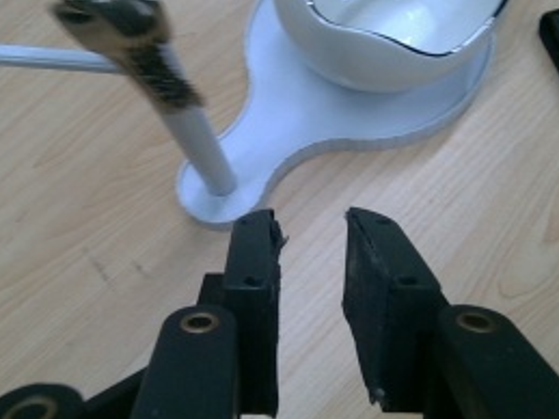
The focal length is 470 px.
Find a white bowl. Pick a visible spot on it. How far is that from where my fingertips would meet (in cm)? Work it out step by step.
Where the fingertips would meet: pixel (303, 253), depth ~ 11.4 cm
White bowl: pixel (385, 22), depth ~ 31.6 cm
Forward = object depth - fingertip depth = 31.6 - 11.4 = 20.2 cm
Right of the fingertips ~ 7.3 cm
Down from the fingertips ~ -14.3 cm
Straight-line distance = sqrt(forward**2 + right**2 + down**2) = sqrt(20.2**2 + 7.3**2 + (-14.3)**2) = 25.8 cm
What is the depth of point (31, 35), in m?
0.382
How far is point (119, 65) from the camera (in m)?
0.173
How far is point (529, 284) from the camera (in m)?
0.265
